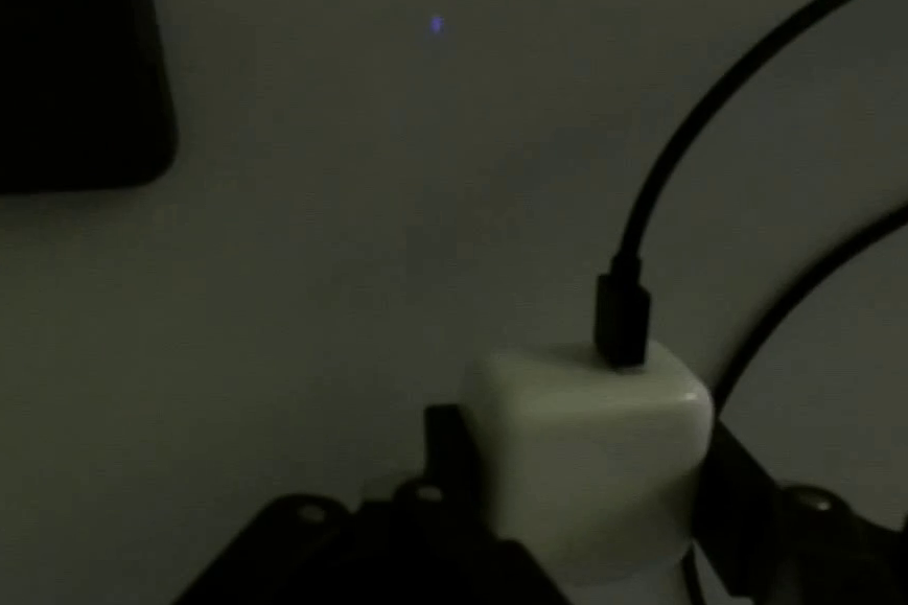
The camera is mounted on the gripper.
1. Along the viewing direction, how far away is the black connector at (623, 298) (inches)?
I'd estimate 5.4 in.
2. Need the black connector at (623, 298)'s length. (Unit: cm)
Around 2.1 cm long.
